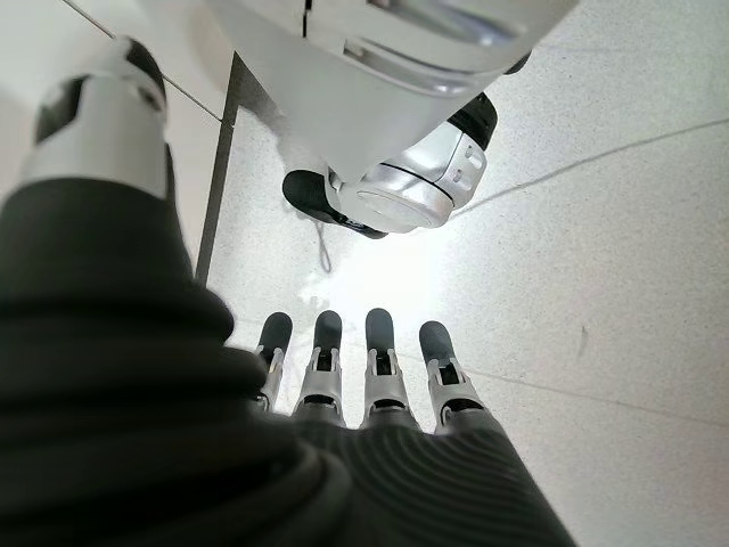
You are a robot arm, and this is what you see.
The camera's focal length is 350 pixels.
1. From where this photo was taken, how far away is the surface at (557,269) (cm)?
Approximately 58.2 cm
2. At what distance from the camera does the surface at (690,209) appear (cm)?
Approximately 58.1 cm
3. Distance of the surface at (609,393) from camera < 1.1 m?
Yes
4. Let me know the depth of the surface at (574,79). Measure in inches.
Approximately 22.3 in
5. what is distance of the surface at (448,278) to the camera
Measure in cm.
Approximately 57.6 cm
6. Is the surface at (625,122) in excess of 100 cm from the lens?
No
